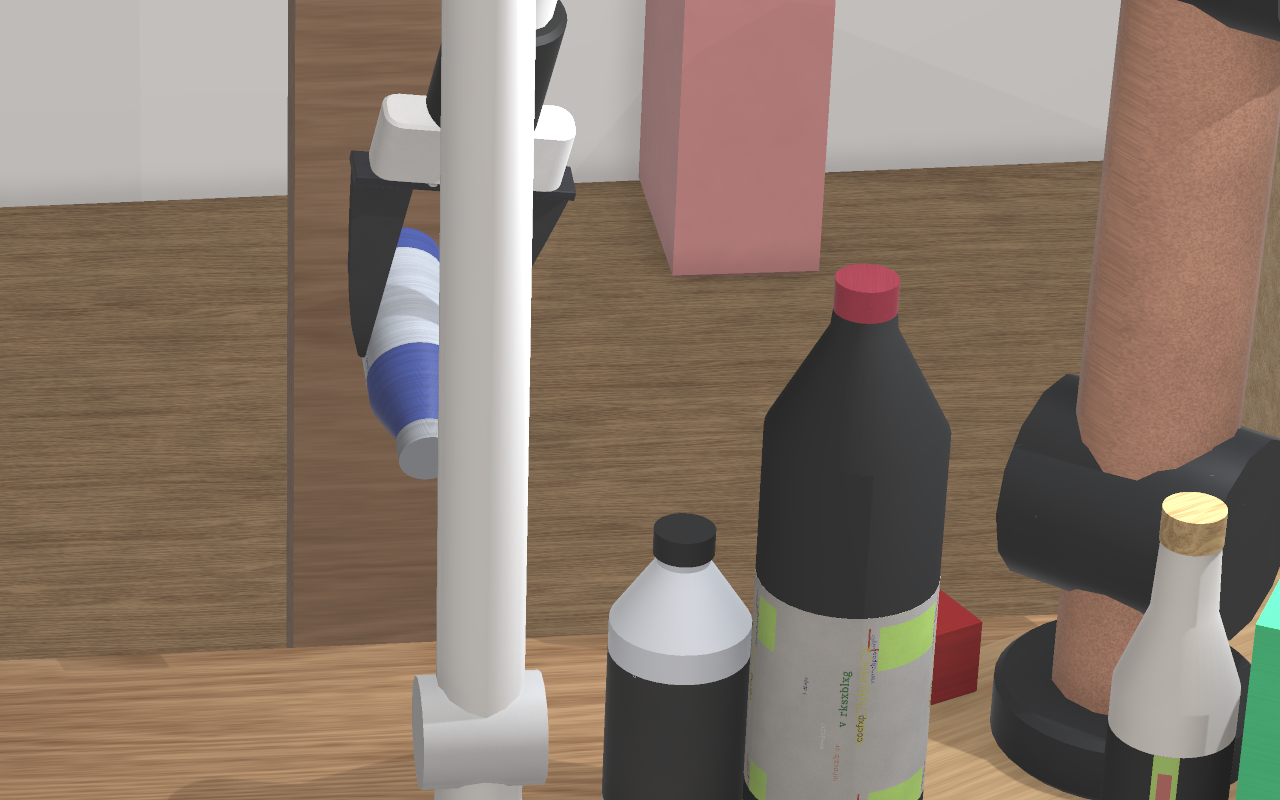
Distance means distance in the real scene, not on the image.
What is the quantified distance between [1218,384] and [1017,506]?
12.1 cm

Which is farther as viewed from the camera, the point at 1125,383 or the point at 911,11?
the point at 911,11

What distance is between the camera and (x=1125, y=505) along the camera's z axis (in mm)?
2270

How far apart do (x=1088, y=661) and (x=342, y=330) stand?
1384 mm

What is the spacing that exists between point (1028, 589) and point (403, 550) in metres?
0.793

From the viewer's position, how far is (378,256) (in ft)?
7.526

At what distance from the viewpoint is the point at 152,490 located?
14.420 feet

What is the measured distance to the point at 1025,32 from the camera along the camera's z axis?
5.045 meters

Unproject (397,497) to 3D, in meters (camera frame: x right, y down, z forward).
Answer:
(-0.193, 0.078, 3.697)

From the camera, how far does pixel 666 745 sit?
88.15 inches

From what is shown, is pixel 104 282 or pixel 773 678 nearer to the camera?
pixel 773 678

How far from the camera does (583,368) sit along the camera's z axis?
15.254 feet

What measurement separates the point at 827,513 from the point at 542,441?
2.369 meters

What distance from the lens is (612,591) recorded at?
13.976 feet

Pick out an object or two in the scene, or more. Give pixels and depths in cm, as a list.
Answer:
- bottle [848,562]: 215.8 cm

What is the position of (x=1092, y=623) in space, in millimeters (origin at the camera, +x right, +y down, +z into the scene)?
(226, 111, 2317)

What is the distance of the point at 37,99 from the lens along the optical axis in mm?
4876
